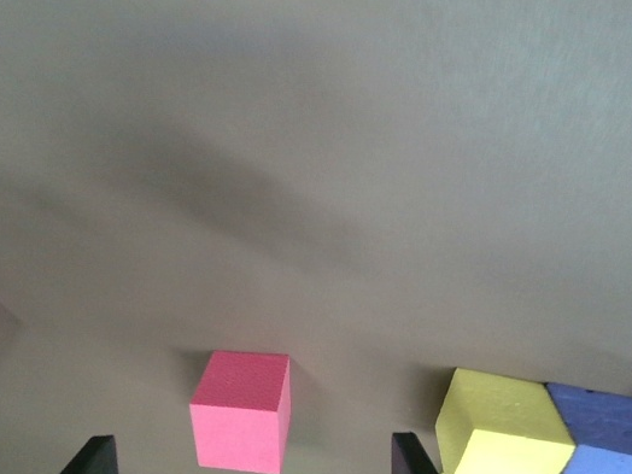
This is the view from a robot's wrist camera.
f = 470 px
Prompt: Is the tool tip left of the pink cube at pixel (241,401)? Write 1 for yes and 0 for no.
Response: 0

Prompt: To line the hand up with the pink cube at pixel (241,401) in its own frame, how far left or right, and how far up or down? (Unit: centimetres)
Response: left by 1.7cm, then down by 4.3cm

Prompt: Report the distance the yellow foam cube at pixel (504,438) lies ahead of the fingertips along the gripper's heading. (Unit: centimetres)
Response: 10.8cm

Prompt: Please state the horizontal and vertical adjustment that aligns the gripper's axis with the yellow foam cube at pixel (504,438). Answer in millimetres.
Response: right by 143mm, then down by 54mm

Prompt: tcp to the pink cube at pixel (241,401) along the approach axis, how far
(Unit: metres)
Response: 0.142m

